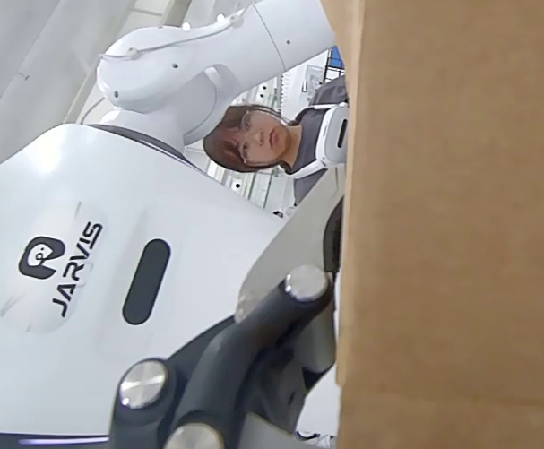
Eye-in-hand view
depth of the spot at pixel [65, 407]: 14.8 inches
depth of the spot at pixel [13, 73]: 180.4 inches
depth of the spot at pixel [5, 365]: 14.4 inches
depth of the spot at pixel [309, 297]: 3.2 inches
depth of the spot at pixel [261, 152]: 44.3 inches
depth of the spot at pixel [358, 133]: 2.3 inches
distance camera to the spot at pixel [297, 316]: 3.2 inches
